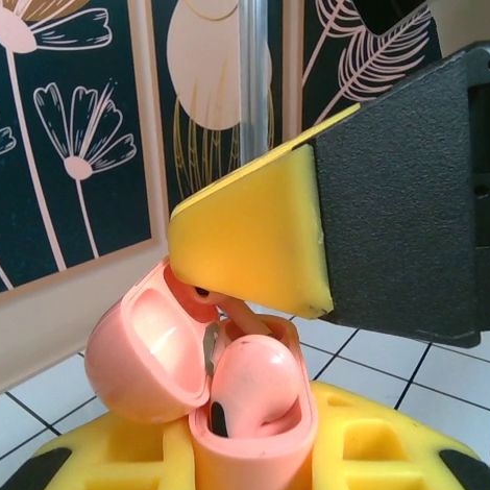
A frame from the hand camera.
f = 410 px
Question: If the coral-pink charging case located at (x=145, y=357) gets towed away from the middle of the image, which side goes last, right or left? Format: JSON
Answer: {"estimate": "right"}

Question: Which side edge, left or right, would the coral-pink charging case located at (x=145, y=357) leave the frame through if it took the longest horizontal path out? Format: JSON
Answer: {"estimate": "right"}

